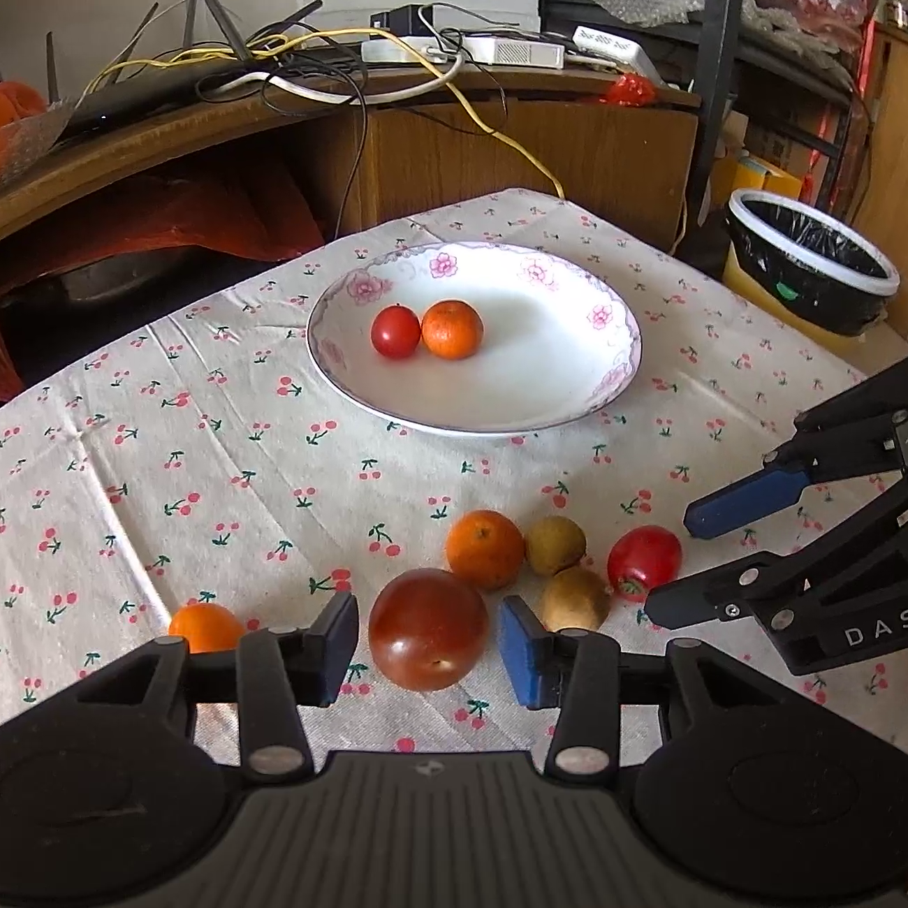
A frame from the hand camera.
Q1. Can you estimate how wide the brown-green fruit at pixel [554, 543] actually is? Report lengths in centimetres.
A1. 2.5

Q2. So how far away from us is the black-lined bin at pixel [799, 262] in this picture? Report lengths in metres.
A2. 0.431

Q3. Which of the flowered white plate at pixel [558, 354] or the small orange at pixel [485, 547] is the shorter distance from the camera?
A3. small orange

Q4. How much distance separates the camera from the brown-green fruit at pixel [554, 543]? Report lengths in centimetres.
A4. 19.6

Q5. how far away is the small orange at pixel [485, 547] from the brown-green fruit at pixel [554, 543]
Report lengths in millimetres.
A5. 28

